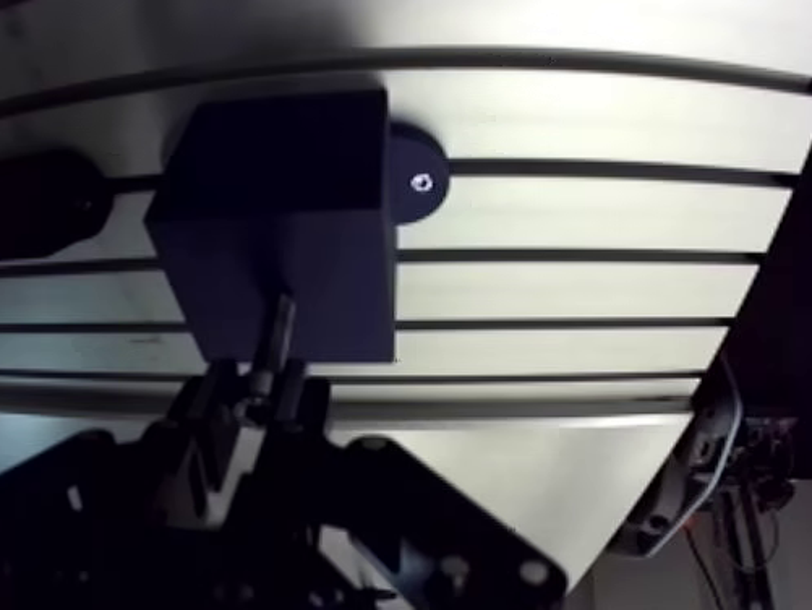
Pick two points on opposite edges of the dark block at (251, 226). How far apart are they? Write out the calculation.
Actual size ≈ 7.6 cm
Edges: (146, 226), (393, 226)
Size in the image = 393 - 146 = 247 px
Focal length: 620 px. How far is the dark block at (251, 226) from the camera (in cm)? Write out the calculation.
Distance = focal length × actual size / size in the image = 620 × 7.6 / 247 = 19.1 cm
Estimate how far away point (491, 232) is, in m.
0.271
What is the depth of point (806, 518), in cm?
230.3
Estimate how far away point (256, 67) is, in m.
0.221
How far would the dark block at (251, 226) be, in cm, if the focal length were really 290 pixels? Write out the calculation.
Distance = focal length × actual size / size in the image = 290 × 7.6 / 247 = 8.9 cm
